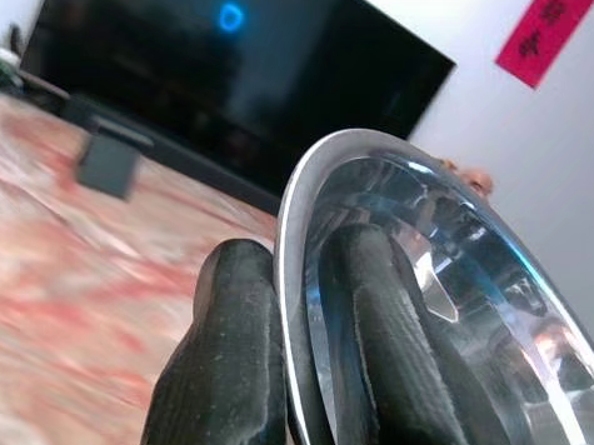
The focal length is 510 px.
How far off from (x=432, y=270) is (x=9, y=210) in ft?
1.334

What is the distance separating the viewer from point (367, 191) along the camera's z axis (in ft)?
0.504

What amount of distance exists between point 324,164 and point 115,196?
537mm

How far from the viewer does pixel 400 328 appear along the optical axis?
6.7 centimetres

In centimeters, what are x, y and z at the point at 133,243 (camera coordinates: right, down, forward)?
(-17.1, 2.2, 51.2)

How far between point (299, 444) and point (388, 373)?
15 millimetres

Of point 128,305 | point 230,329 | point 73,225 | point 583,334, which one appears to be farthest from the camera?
point 73,225

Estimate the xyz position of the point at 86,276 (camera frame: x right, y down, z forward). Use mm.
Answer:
(-177, 46, 410)

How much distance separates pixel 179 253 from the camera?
0.550 m

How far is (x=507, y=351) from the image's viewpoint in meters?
0.180

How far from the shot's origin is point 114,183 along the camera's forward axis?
0.607 metres

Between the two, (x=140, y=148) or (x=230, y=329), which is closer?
(x=230, y=329)

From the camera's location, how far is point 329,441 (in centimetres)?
6.6

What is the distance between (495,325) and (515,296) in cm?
1.2

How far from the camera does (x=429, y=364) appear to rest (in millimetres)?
62

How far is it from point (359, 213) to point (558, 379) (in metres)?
0.091

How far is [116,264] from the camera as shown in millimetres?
455

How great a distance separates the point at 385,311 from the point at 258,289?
0.019 metres

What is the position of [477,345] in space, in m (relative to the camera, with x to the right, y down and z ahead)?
(0.064, 0.044, 0.183)

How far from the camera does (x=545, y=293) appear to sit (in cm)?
17.9

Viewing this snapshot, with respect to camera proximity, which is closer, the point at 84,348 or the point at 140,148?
the point at 84,348

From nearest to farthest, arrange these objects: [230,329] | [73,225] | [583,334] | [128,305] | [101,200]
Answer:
[230,329] < [583,334] < [128,305] < [73,225] < [101,200]
